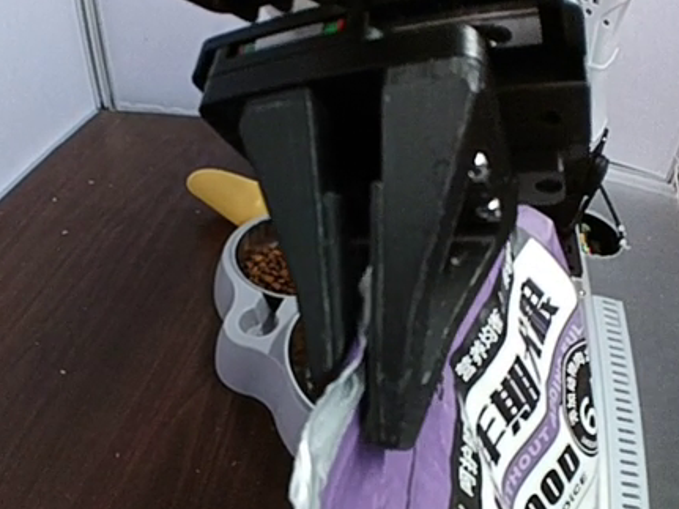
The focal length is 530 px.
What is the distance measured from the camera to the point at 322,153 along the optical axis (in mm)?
115

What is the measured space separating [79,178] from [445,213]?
2.363 feet

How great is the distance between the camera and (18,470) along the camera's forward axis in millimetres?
365

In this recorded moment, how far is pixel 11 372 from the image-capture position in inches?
17.34

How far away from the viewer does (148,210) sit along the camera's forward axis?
639 mm

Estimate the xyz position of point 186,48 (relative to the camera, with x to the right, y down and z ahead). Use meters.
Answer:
(-0.252, -0.352, 0.828)

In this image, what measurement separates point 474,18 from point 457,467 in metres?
0.123

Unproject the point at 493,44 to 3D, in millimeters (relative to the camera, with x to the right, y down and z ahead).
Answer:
(35, -47, 110)

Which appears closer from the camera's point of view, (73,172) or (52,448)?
(52,448)

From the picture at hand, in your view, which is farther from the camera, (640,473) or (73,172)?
(73,172)

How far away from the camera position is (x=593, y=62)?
0.436 meters

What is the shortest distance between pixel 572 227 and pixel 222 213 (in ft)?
1.377

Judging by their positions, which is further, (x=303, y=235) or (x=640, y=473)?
(x=640, y=473)

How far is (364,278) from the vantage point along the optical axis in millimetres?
119

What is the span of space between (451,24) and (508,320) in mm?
140

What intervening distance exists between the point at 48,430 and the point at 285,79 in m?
0.416

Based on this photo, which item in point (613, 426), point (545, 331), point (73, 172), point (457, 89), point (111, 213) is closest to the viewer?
point (457, 89)

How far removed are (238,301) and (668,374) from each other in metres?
0.437

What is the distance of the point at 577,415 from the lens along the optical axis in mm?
236

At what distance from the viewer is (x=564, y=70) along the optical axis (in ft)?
0.372

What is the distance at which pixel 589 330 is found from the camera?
0.511m

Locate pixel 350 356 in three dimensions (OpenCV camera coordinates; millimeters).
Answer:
(2, 21, 110)

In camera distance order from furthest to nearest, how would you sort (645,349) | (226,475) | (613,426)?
(645,349), (613,426), (226,475)
